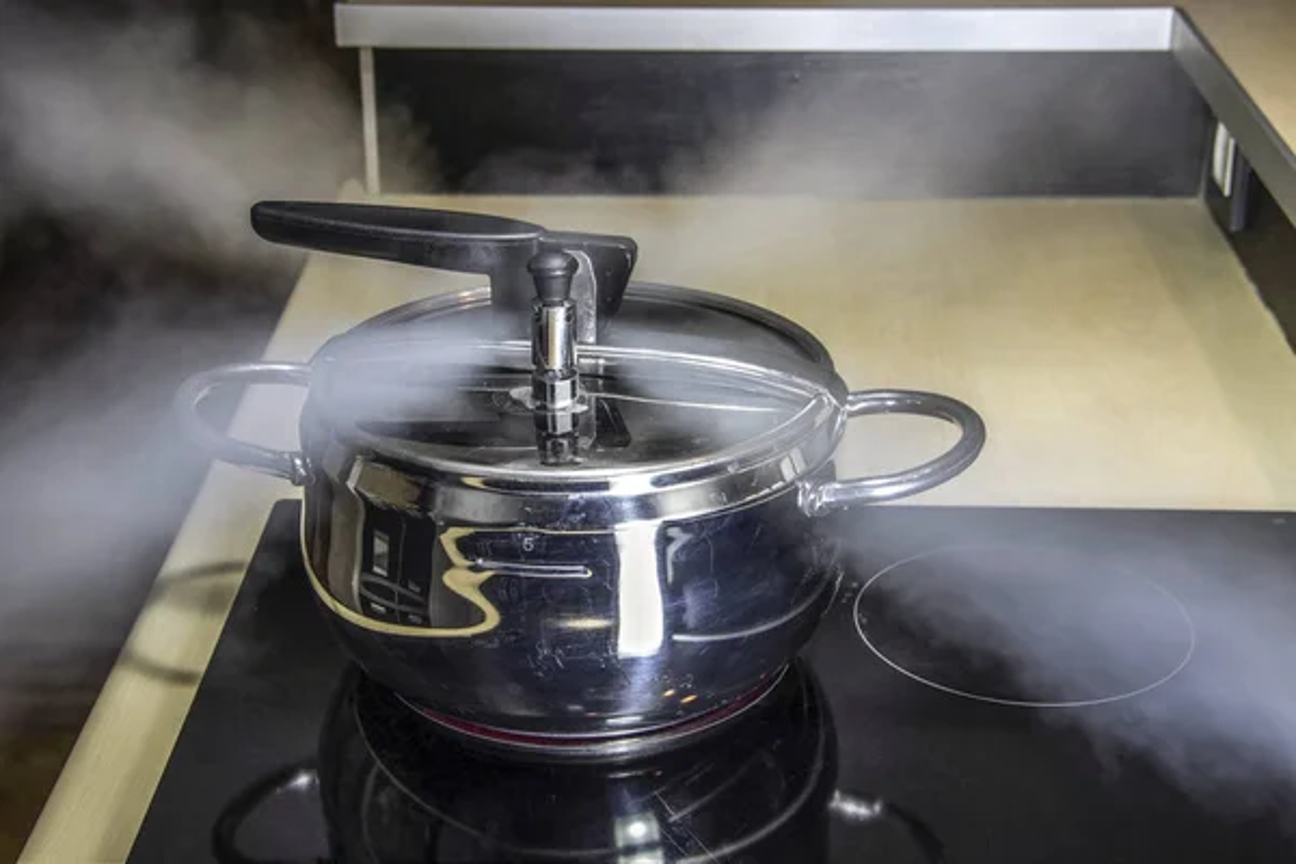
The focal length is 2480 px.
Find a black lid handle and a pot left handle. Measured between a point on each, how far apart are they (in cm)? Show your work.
Black lid handle: at (461, 249), depth ~ 106.8 cm
Pot left handle: at (225, 441), depth ~ 109.6 cm
Offset in the image plane ~ 13.5 cm
Depth offset = 109.6 - 106.8 = 2.8 cm
Distance = sqrt(offset in the image plane**2 + depth offset**2) = sqrt(13.5**2 + 2.8**2) = 13.8 cm
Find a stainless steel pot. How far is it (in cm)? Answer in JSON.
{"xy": [567, 476], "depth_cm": 99.0}
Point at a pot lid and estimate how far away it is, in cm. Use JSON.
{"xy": [560, 366], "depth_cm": 105.2}
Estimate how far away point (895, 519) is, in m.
1.31
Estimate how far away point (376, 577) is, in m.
1.03
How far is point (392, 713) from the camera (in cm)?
112.9
